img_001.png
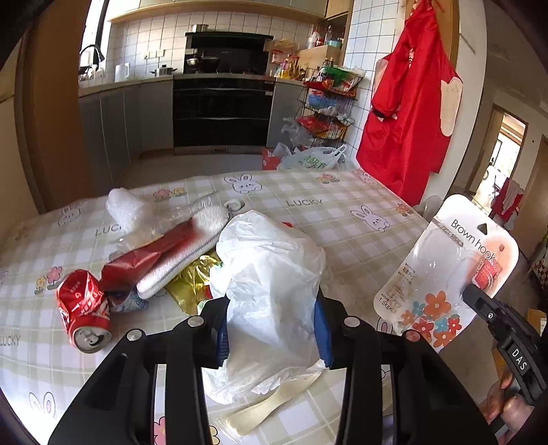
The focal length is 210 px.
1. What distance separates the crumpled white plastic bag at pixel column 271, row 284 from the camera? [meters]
0.096 meters or so.
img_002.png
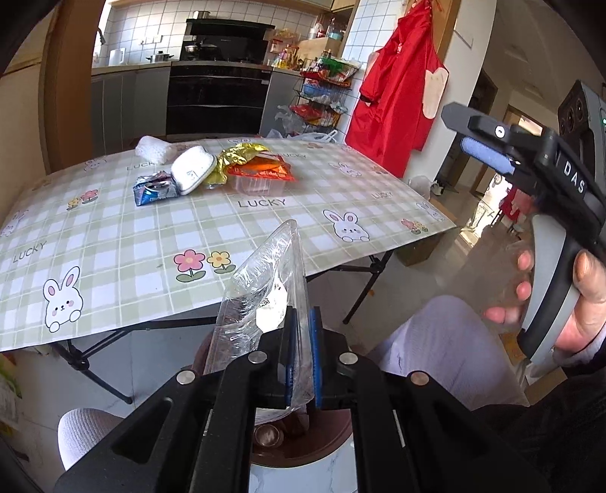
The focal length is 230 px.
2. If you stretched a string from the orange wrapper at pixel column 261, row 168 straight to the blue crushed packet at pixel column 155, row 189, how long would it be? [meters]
Looks like 0.195 meters.
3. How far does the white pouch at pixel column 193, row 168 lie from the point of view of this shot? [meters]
The depth is 0.363 meters.
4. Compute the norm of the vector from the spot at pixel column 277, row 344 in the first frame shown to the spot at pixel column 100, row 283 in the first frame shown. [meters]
I'd say 0.220 meters.
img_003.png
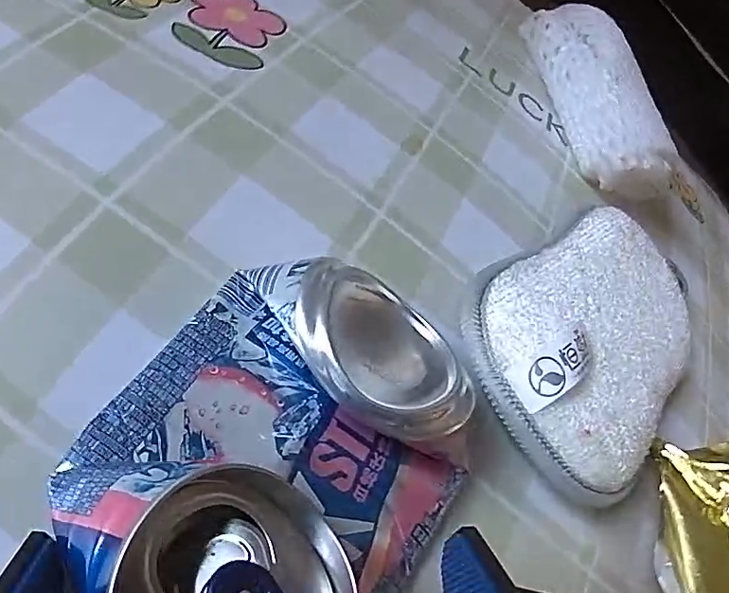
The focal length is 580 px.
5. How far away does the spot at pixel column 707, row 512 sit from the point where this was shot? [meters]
0.178 meters or so.
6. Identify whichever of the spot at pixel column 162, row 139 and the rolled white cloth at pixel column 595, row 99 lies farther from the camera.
It's the rolled white cloth at pixel column 595, row 99.
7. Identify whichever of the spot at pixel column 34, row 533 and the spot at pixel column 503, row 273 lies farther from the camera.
The spot at pixel column 503, row 273 lies farther out.
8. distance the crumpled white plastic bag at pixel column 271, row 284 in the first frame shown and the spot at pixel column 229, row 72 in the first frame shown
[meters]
~2.353 meters
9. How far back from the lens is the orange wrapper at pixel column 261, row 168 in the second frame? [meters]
It's roughly 0.407 meters from the lens.
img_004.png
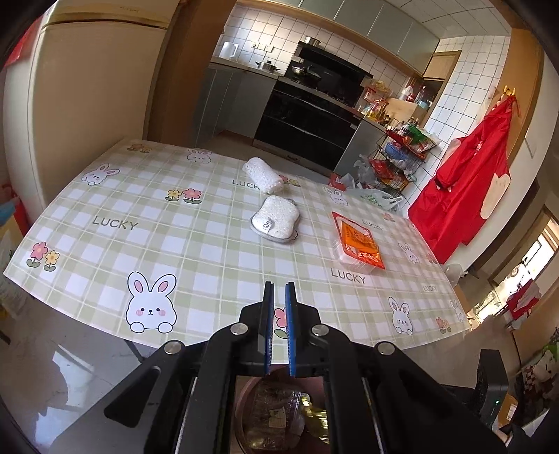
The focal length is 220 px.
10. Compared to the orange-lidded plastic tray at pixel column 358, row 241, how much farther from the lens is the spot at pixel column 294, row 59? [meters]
The gap is 1.384 meters.
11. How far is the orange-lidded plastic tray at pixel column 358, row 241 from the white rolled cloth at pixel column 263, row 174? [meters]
0.280 meters
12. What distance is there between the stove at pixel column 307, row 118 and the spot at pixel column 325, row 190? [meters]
roughly 1.536 meters
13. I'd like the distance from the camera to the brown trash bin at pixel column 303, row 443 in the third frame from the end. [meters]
0.311 meters from the camera.
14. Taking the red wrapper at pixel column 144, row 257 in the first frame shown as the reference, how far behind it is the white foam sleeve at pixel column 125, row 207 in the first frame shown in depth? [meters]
0.113 meters farther.
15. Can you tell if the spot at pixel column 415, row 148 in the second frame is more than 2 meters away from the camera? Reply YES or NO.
NO
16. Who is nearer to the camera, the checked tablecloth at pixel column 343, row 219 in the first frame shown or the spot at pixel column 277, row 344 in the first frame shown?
The spot at pixel column 277, row 344 in the first frame shown sits closer.
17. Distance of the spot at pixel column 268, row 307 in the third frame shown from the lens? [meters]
I'd say 0.148 meters.
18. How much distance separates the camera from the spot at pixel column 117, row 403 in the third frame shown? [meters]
It's 0.128 meters away.
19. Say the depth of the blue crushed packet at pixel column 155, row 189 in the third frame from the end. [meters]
Its depth is about 0.324 meters.
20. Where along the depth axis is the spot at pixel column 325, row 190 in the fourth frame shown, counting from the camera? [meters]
0.716 meters.
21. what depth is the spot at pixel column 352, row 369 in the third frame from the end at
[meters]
I'd say 0.074 meters.
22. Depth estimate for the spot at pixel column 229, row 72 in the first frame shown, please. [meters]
About 1.721 meters from the camera.
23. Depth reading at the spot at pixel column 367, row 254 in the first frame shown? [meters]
It's roughly 0.369 meters from the lens.
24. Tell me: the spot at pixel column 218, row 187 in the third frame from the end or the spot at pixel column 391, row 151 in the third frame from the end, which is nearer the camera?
The spot at pixel column 218, row 187 in the third frame from the end is in front.
